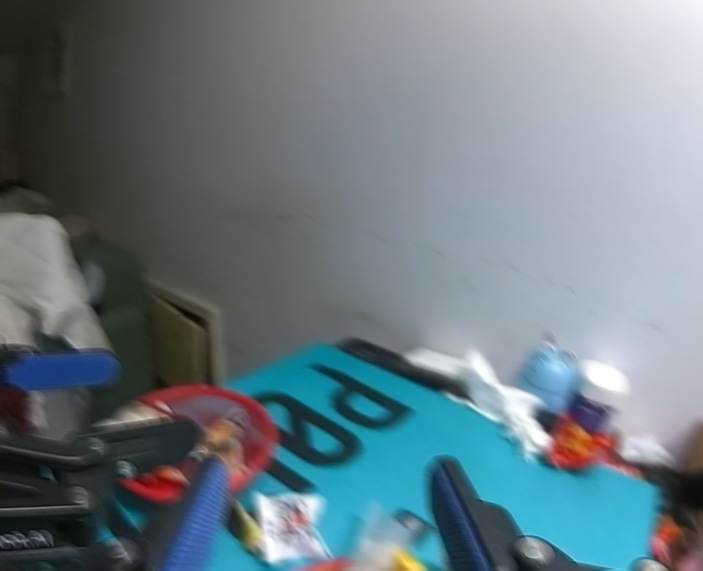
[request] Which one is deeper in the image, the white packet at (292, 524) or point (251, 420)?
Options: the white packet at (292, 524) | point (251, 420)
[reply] point (251, 420)
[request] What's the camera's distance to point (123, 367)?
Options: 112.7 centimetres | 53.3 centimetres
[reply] 112.7 centimetres
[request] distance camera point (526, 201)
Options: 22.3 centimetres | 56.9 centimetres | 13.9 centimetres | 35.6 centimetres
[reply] 56.9 centimetres
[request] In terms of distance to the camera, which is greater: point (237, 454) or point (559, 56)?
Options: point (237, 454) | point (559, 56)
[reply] point (559, 56)
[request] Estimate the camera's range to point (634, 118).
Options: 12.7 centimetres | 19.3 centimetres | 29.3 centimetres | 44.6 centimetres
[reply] 44.6 centimetres
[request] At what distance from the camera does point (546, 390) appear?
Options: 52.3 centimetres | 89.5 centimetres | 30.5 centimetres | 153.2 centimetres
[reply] 52.3 centimetres
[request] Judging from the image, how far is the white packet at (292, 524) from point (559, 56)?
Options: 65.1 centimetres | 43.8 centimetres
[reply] 65.1 centimetres
